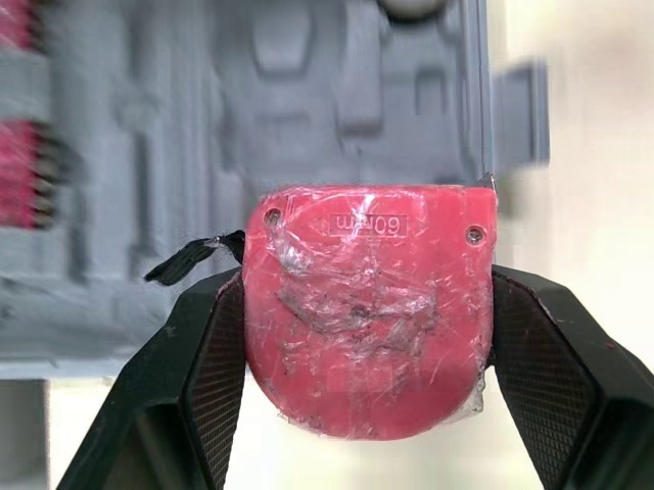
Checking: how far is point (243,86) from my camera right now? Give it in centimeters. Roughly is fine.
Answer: 17 cm.
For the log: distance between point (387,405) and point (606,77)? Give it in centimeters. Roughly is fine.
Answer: 18 cm.
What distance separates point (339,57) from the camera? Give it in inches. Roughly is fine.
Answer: 7 in.
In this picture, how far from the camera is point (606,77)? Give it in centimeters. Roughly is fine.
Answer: 18 cm.
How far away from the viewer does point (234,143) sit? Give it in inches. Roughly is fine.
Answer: 7 in.
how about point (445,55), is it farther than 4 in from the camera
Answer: Yes.
